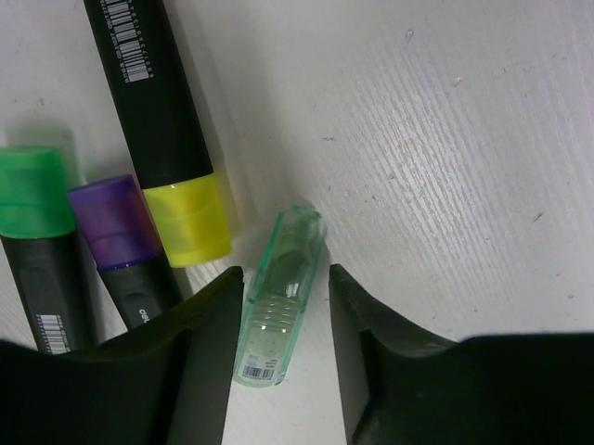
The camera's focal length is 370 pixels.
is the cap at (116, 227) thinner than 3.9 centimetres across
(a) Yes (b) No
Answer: a
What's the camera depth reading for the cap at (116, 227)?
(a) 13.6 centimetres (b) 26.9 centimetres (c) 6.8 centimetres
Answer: a
